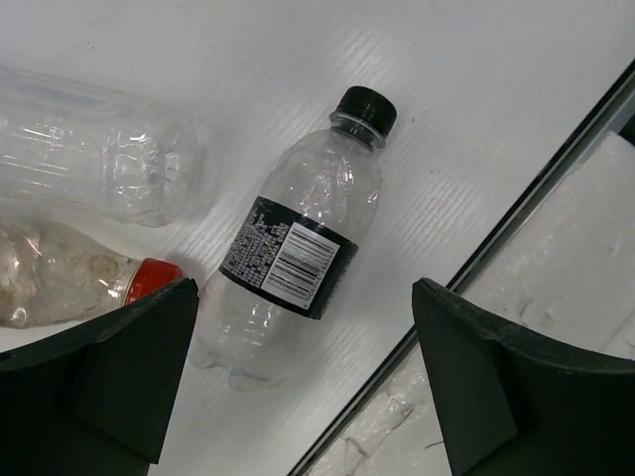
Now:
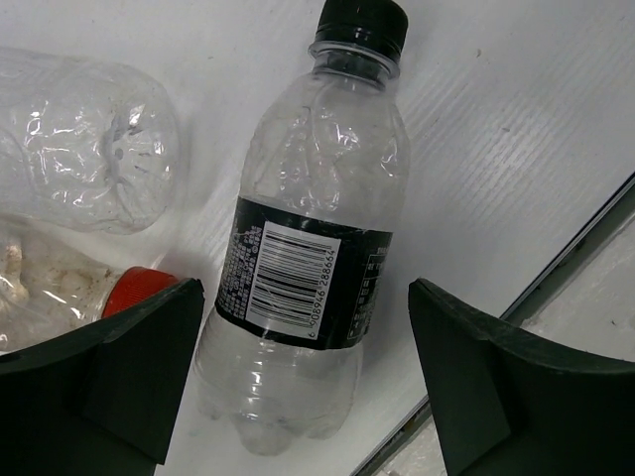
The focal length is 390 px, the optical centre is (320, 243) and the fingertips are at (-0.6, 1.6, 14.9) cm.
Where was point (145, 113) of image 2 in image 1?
[179, 139]
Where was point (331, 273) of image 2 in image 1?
[328, 266]
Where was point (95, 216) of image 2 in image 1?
[142, 207]
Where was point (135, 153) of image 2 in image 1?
[166, 167]
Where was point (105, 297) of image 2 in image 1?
[131, 278]
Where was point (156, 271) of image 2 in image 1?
[166, 263]
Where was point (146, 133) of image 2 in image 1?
[178, 153]
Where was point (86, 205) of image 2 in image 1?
[138, 197]
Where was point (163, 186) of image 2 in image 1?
[181, 194]
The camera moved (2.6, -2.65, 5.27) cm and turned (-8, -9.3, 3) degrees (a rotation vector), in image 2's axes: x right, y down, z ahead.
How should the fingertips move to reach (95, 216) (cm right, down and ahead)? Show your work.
Match in image 1: (142, 207)
Lens distortion: small
Corrected for the turn = (142, 207) rotated by (8, 9.3, -3) degrees = (208, 162)
Parallax in x = 208 - 95 = 113 px
Pixels from centre = 208 - 320 = -112 px
Depth = (focal length * move right - pixels from centre * move ahead) / parallax = (390 * 2.6 - (-112) * 5.27) / 113 = (1014 - (-590.24)) / 113 = 1604.24 / 113 = 14.2 cm
Right of the camera = (x - centre x) * depth / focal length = (95 - 320) * 14.2 / 390 = -8.2 cm
Down from the camera = (y - centre y) * depth / focal length = (216 - 243) * 14.2 / 390 = -1.0 cm
From the fingertips = (right, down, depth) - fingertips = (-8.2, -1.0, 14.2) - (-0.6, 1.6, 14.9) = (-7.6, -2.6, -0.7) cm
Between the fingers? no
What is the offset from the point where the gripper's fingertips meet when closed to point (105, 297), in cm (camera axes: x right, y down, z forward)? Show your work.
Match in image 1: (131, 278)
Lens distortion: small
Corrected for the turn = (131, 278) rotated by (8, 9.3, -3) degrees = (205, 230)
Parallax in x = 205 - 105 = 100 px
Pixels from centre = 205 - 320 = -115 px
Depth = (focal length * move right - pixels from centre * move ahead) / parallax = (390 * 2.6 - (-115) * 5.27) / 100 = (1014 - (-606.05)) / 100 = 1620.05 / 100 = 16.2 cm
Right of the camera = (x - centre x) * depth / focal length = (105 - 320) * 16.2 / 390 = -8.9 cm
Down from the camera = (y - centre y) * depth / focal length = (297 - 243) * 16.2 / 390 = 2.2 cm
From the fingertips = (right, down, depth) - fingertips = (-8.9, 2.2, 16.2) - (-0.6, 1.6, 14.9) = (-8.3, 0.6, 1.3) cm
Between the fingers? no
